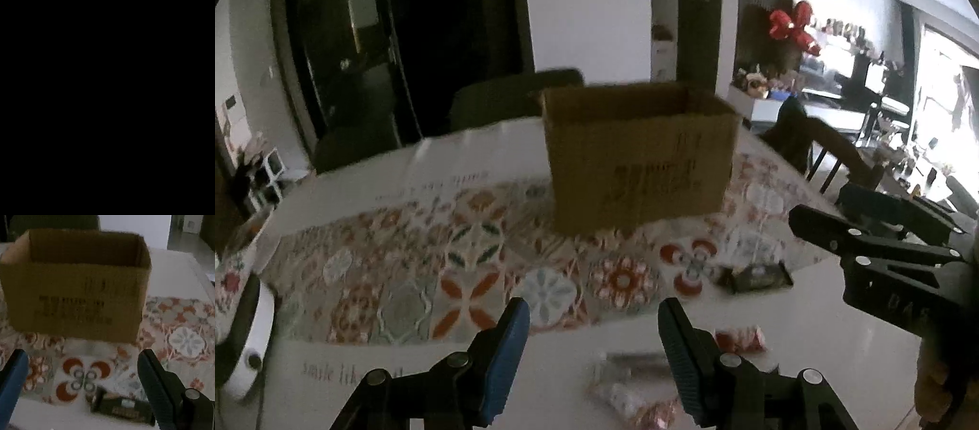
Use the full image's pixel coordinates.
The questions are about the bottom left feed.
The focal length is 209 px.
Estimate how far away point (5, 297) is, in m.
0.33
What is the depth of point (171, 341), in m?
0.35
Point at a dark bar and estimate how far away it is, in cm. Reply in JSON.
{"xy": [122, 407], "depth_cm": 24.8}
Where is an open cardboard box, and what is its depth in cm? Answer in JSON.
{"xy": [76, 286], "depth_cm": 29.5}
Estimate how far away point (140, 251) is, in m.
0.37
